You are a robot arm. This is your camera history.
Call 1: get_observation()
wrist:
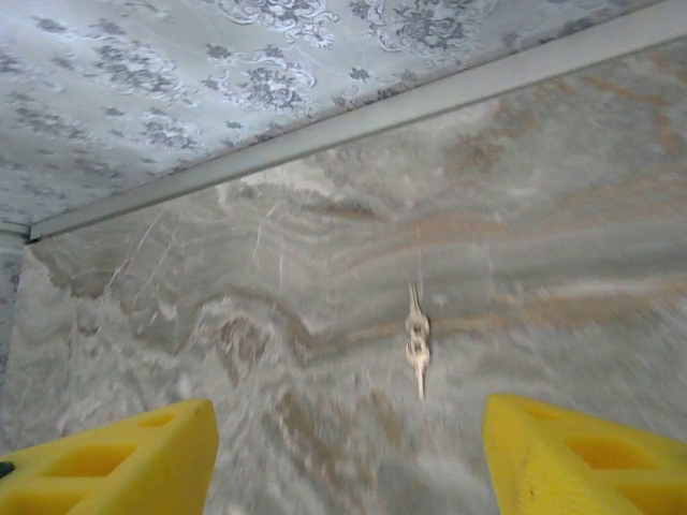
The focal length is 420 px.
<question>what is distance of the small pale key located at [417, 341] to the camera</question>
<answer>about 23.4 cm</answer>
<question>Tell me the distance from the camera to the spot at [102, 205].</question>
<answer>about 48.9 cm</answer>
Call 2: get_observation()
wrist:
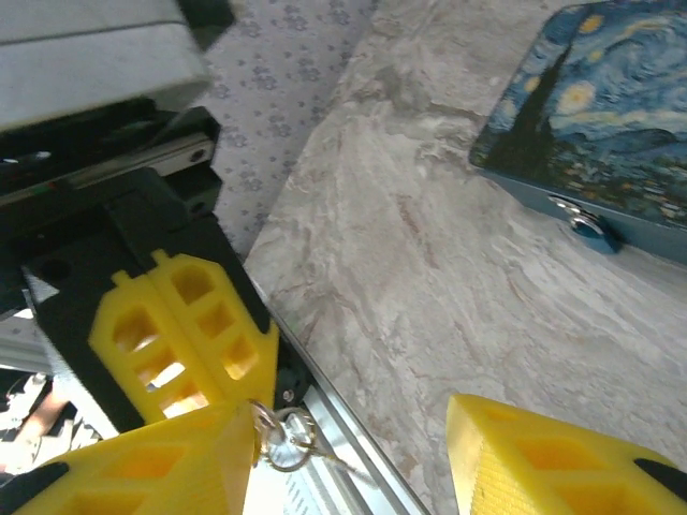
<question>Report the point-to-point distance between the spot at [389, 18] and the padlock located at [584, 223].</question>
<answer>about 54.3 cm</answer>
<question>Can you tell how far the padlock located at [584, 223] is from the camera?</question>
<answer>about 26.7 cm</answer>
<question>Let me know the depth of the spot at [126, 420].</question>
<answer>about 9.9 cm</answer>
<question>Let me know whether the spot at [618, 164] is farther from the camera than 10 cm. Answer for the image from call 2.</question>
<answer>yes</answer>
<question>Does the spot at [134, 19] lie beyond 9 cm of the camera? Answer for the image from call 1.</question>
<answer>yes</answer>
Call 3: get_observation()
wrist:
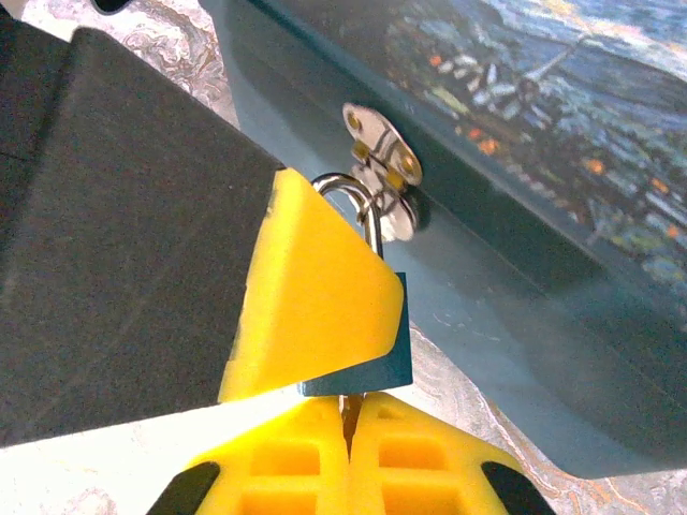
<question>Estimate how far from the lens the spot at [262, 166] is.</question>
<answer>about 6.2 cm</answer>
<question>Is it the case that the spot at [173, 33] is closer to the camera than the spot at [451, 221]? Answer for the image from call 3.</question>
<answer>no</answer>
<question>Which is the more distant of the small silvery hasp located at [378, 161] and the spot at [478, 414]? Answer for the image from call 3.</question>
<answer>the spot at [478, 414]</answer>
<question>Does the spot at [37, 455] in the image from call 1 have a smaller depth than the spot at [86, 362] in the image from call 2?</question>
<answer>yes</answer>
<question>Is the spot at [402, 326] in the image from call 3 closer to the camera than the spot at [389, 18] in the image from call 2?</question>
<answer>yes</answer>
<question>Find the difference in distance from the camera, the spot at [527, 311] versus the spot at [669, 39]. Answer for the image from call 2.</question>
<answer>about 8.8 cm</answer>
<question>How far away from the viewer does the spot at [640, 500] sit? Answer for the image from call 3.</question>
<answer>about 14.4 cm</answer>
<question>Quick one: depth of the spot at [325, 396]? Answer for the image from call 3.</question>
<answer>about 8.9 cm</answer>
